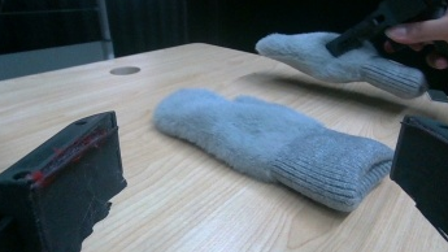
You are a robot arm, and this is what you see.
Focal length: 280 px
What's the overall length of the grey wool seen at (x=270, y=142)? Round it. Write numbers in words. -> Twenty-one centimetres
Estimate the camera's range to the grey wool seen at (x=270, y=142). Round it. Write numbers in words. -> Twenty-three centimetres
